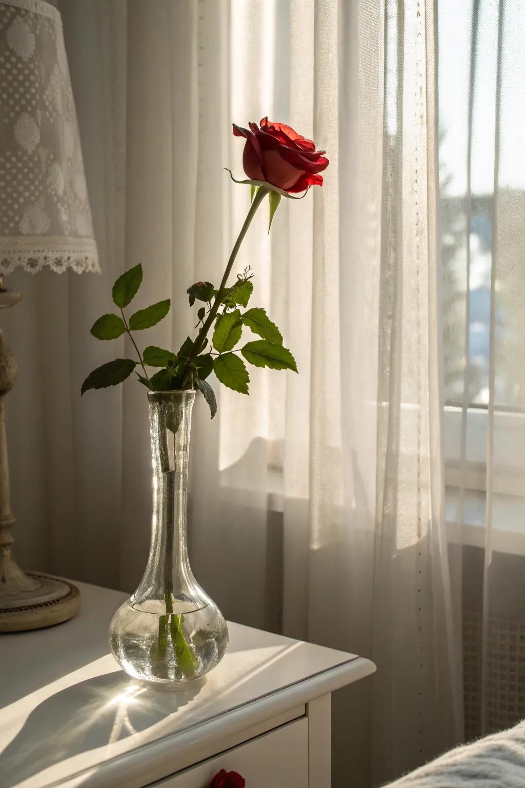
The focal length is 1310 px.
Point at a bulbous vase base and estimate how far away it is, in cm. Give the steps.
Location: (167, 640)
Edges: (109, 640), (227, 640)
Size in the image = 227 - 109 = 118 px
Actual size ~ 8.6 cm
Depth = focal length * actual size / size in the image = 1310 * 8.6 / 118 = 95.5 cm
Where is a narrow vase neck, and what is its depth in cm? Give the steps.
Location: (167, 499)
Edges: (166, 611), (172, 392)
Size in the image = sqrt((172 - 166)**2 + (611 - 392)**2) = 219 px
Actual size ~ 16.0 cm
Depth = focal length * actual size / size in the image = 1310 * 16.0 / 219 = 95.7 cm
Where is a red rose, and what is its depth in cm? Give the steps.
Location: (281, 156)
Edges: (233, 132), (322, 178)
Size in the image = sqrt((322 - 233)**2 + (178 - 132)**2) = 100 px
Actual size ~ 7.0 cm
Depth = focal length * actual size / size in the image = 1310 * 7.0 / 100 = 91.7 cm
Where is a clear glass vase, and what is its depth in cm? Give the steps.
Location: (168, 580)
Edges: (168, 682), (170, 393)
Size in the image = sqrt((170 - 168)**2 + (682 - 393)**2) = 289 px
Actual size ~ 21.0 cm
Depth = focal length * actual size / size in the image = 1310 * 21.0 / 289 = 95.2 cm
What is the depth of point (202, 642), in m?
0.957
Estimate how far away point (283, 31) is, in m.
1.253
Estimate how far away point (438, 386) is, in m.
1.124
